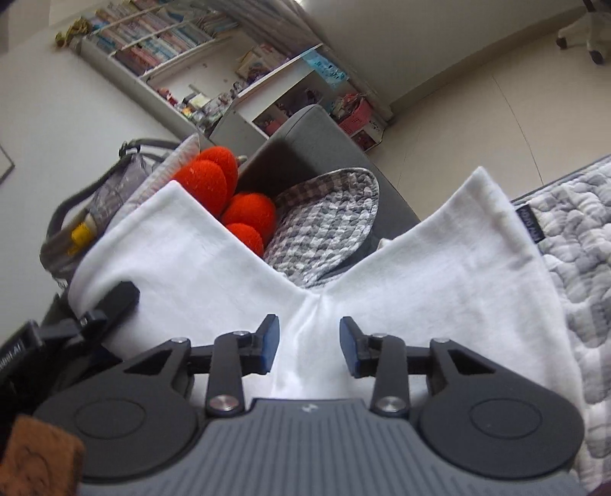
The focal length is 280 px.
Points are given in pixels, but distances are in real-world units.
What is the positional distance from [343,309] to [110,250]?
155 millimetres

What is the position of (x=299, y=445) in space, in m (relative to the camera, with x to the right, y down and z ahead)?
(-0.001, 0.037, 0.045)

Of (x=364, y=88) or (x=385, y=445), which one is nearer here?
(x=385, y=445)

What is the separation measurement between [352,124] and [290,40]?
74.6 centimetres

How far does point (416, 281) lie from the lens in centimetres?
17.0

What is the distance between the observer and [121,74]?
100.6cm

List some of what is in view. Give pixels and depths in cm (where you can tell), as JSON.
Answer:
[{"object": "dark tag", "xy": [530, 225], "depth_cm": 11.6}, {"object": "garment", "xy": [420, 286], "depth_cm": 16.5}, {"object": "quilt", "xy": [580, 237]}, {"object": "cushion", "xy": [244, 214], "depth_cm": 55.2}]

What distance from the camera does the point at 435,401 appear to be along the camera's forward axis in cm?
5.4

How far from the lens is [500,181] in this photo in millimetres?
703

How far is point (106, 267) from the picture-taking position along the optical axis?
0.14 meters

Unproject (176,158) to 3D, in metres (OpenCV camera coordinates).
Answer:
(-0.315, -0.230, 0.612)

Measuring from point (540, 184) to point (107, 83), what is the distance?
74.82 inches

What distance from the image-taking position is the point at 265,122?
1498 millimetres

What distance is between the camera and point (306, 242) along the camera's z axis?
0.48 m

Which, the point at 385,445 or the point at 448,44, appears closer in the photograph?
the point at 385,445

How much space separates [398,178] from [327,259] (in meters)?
0.96

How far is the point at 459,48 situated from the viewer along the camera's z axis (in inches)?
48.35

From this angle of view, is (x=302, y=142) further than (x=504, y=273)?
Yes
